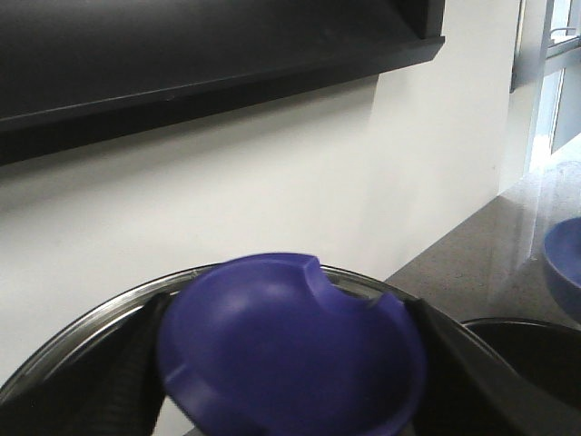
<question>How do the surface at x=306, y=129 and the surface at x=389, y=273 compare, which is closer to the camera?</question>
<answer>surface at x=306, y=129</answer>
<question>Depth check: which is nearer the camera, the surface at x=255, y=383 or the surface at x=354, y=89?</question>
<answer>surface at x=255, y=383</answer>
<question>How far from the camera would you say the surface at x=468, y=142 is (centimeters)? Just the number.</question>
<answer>71.6</answer>
